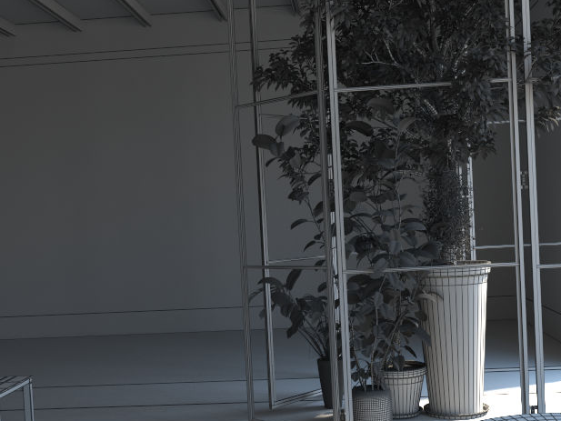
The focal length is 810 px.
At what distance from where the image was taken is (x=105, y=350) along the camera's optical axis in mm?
9689

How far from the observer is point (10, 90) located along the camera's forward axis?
1119cm

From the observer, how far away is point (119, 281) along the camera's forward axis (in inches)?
435

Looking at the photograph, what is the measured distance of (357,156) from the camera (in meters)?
5.99

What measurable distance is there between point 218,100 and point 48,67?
240 centimetres

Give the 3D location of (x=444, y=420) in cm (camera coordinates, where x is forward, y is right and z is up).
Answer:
(564, 116, -149)

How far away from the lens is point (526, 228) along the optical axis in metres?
10.1

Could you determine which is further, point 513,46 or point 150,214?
point 150,214

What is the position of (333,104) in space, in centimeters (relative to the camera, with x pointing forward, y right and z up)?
(498, 32, 65)

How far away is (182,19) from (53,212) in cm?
317

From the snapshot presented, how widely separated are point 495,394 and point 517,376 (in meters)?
0.71

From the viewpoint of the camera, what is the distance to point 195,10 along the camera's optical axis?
1092 centimetres

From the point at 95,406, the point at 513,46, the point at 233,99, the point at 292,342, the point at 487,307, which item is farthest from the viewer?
the point at 487,307

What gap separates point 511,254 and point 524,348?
597 cm

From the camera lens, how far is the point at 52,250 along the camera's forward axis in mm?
11128

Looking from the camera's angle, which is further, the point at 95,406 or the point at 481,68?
the point at 95,406

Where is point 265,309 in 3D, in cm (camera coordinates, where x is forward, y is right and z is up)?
(600, -11, -74)

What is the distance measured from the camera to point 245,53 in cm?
1093

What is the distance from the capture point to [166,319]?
36.1ft

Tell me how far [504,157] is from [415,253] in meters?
5.72

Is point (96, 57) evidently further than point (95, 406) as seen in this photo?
Yes

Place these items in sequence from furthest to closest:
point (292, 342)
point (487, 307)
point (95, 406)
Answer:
point (487, 307) > point (292, 342) > point (95, 406)

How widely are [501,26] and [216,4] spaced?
5.78 meters
